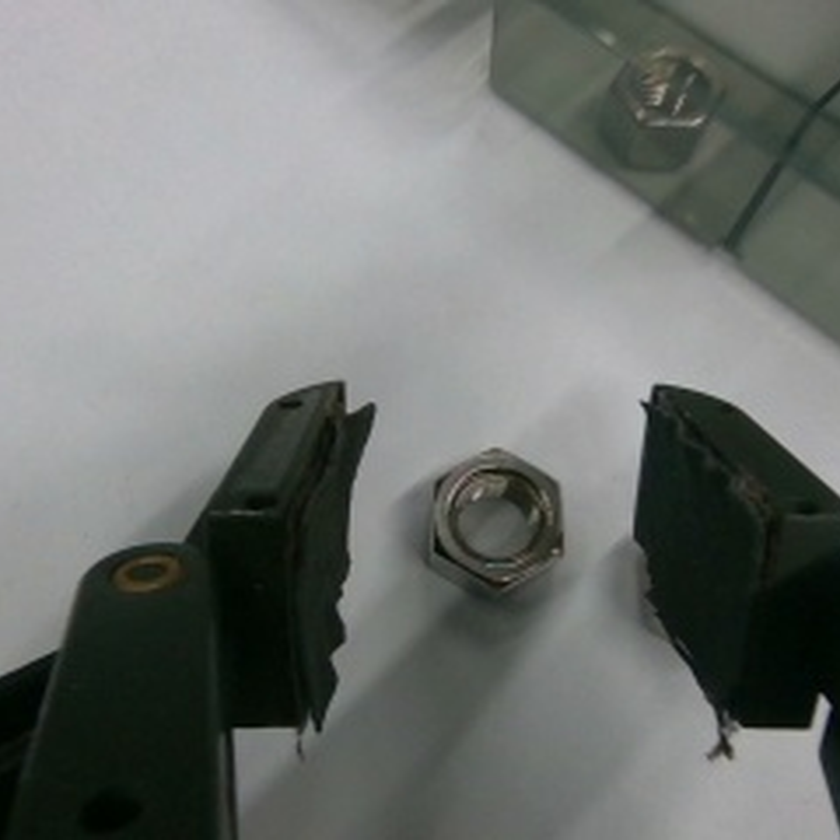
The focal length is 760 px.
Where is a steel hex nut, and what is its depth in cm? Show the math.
Position in the image: (491, 519)
Endpoints: (495, 449), (495, 593)
Size in the image = 593 − 449 = 144 px
True size ≈ 2.3 cm
Depth = focal length × true size / size in the image = 760 × 2.3 / 144 = 12.1 cm
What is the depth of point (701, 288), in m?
0.149
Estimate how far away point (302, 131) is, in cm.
16.1
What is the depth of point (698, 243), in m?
0.152
